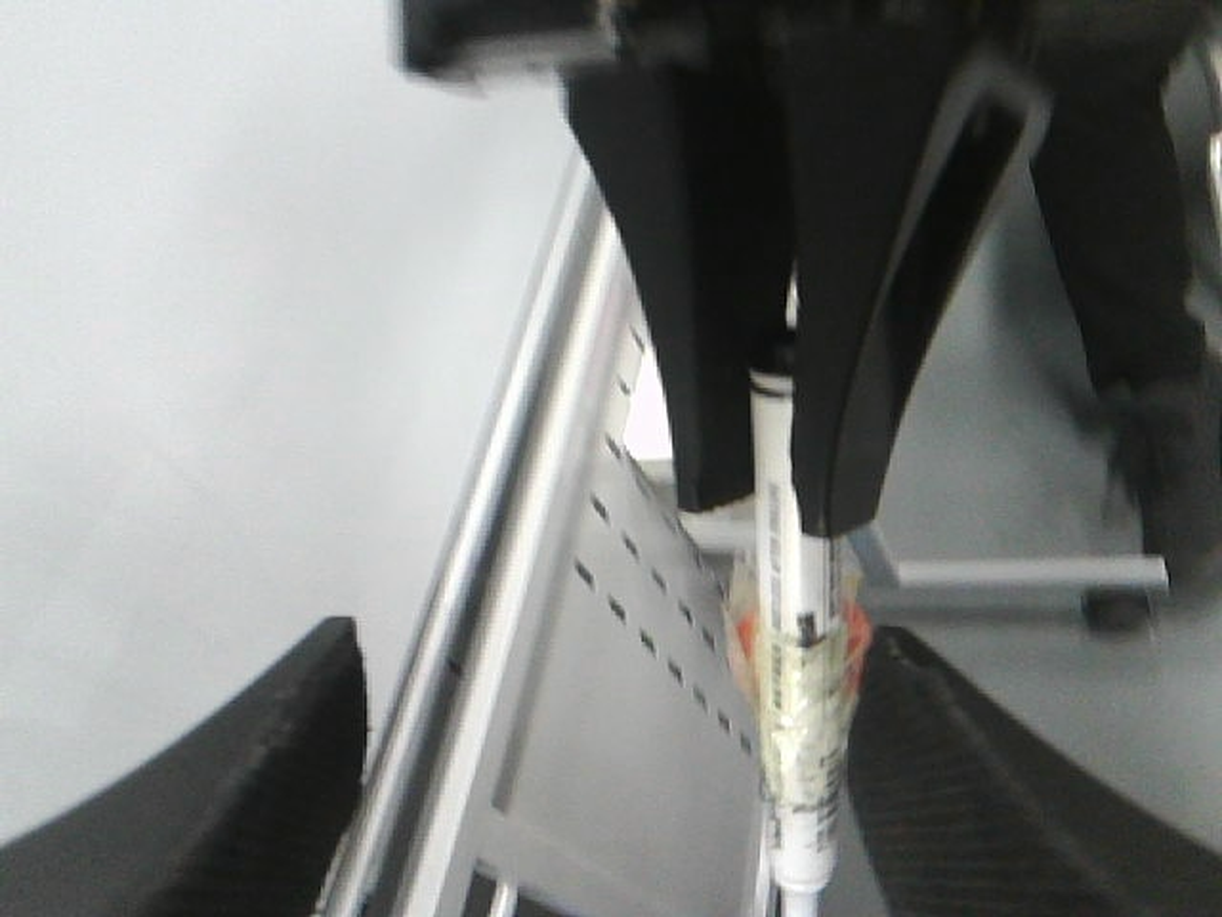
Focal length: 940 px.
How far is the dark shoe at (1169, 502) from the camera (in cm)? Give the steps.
Actual span ≈ 21.4 cm
Edge pixels: (1169, 381), (1169, 579)
Span in pixels = 579 - 381 = 198 px
Distance from the camera = focal length * actual span / span in pixels = 940 * 21.4 / 198 = 101.6 cm
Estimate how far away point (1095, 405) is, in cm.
120.9
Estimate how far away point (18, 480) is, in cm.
24.4
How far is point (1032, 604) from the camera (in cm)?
110.2
